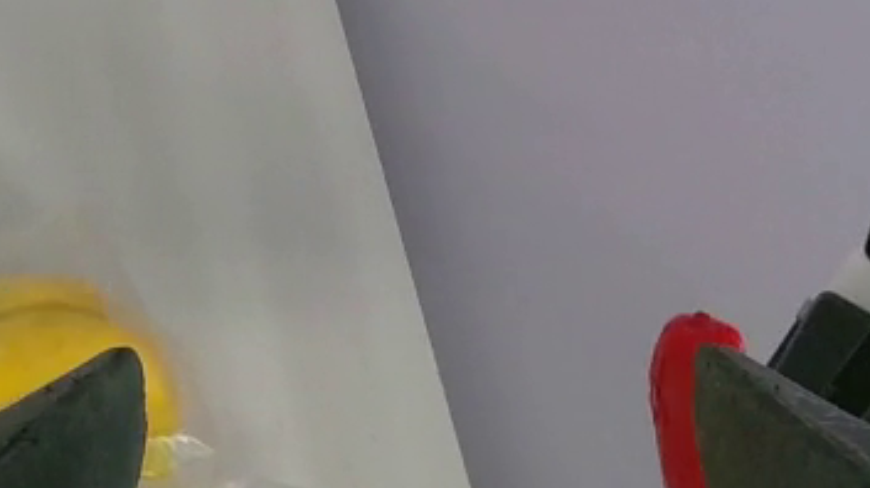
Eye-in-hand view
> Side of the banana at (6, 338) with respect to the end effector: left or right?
Left, judging by the image.
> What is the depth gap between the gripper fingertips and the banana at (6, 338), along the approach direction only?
Still 9.2cm.
